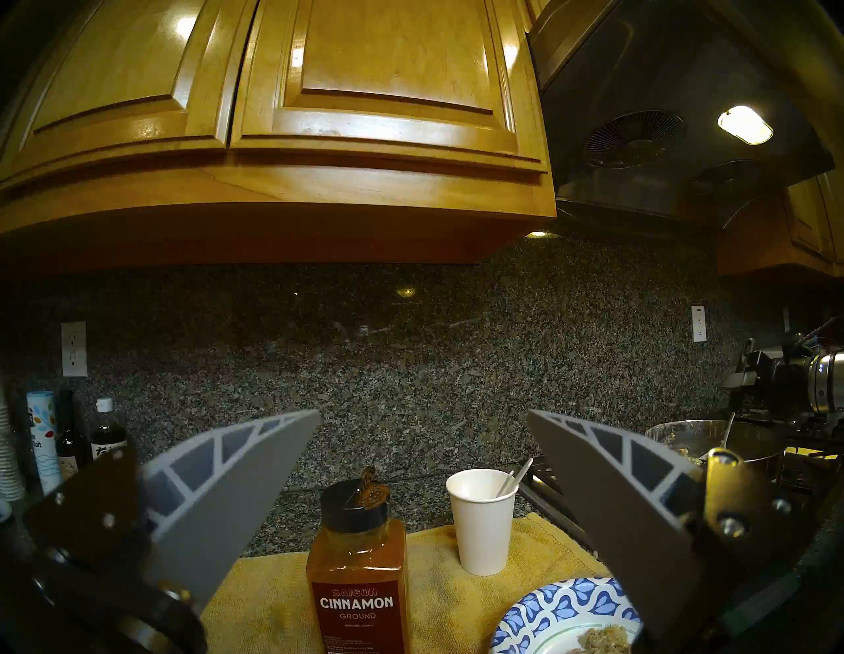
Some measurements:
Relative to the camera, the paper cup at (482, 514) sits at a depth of 341 millimetres.
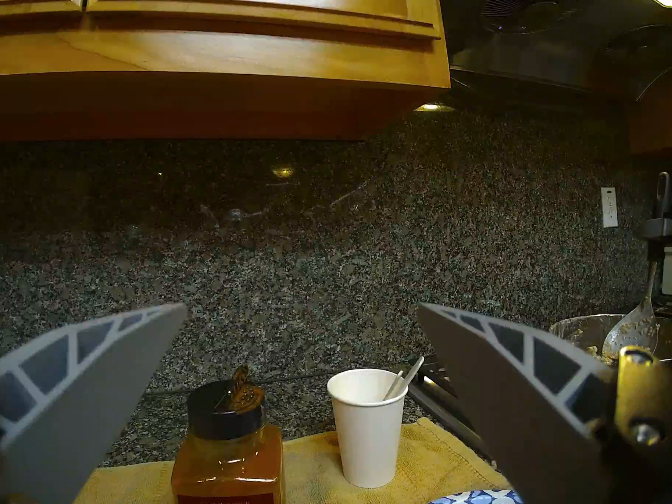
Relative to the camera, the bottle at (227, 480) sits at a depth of 213 millimetres.
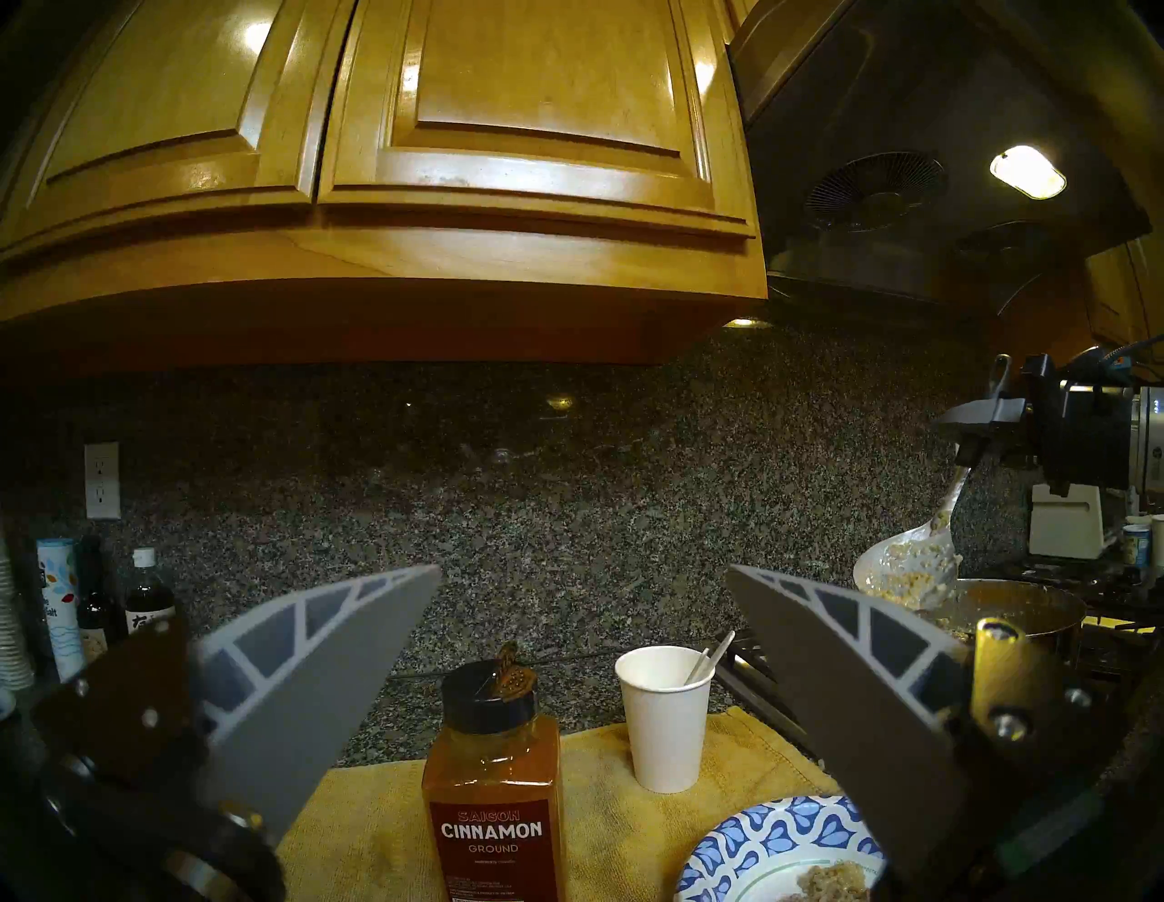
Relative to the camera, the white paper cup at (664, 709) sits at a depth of 342 millimetres.
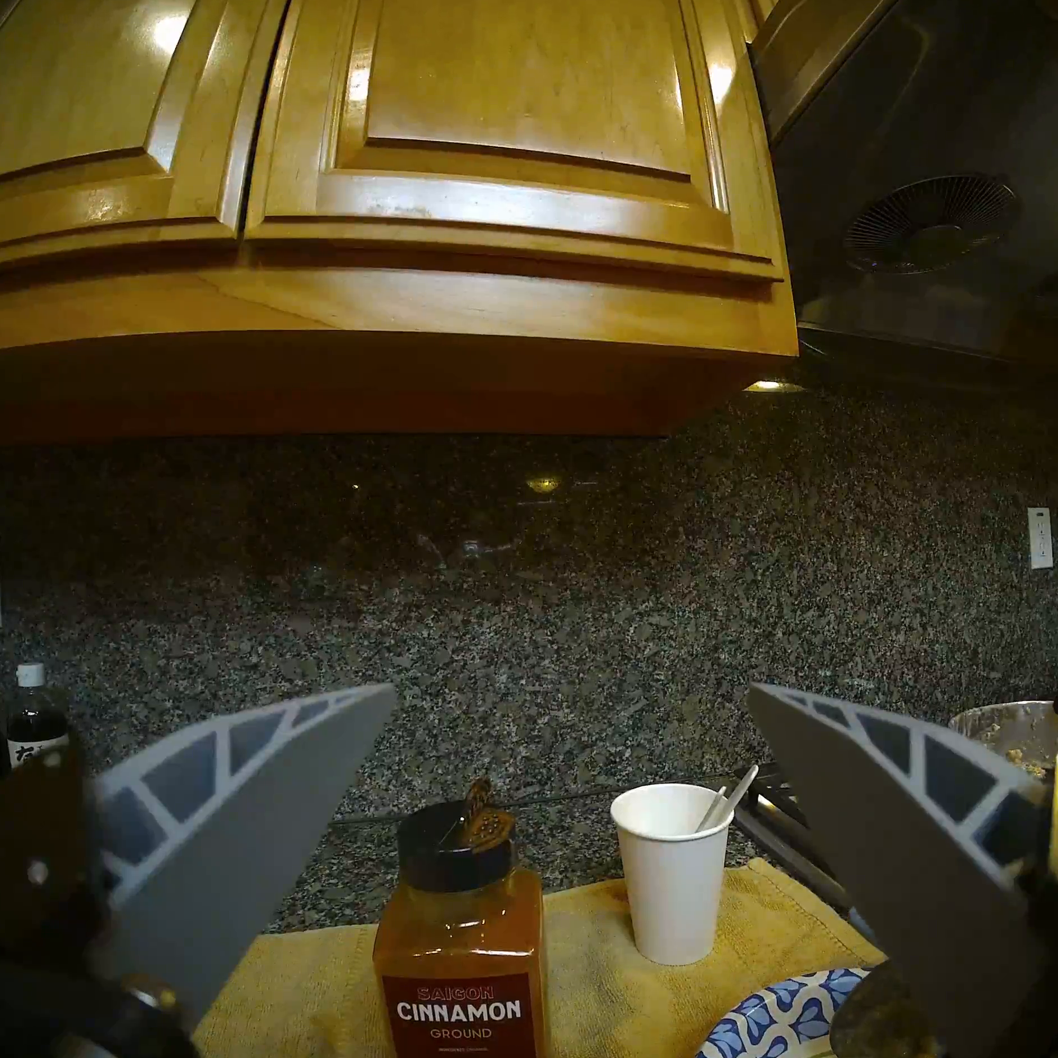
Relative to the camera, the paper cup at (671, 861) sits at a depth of 342 millimetres.
